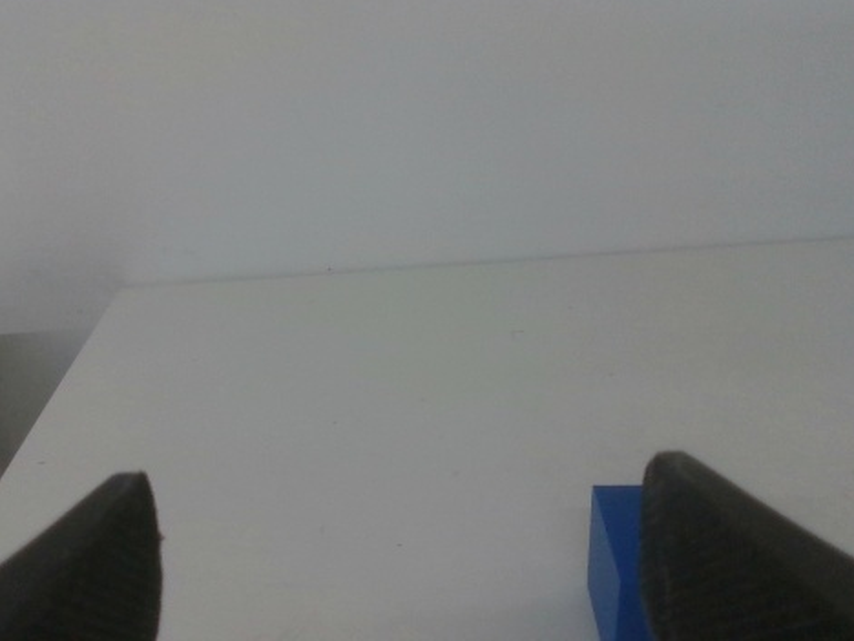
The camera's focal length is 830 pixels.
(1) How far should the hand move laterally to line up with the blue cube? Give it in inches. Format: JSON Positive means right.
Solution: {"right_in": 3.1}
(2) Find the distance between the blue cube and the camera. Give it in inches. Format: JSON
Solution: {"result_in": 11.3}
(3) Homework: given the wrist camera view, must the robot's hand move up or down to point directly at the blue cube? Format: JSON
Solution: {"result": "down"}
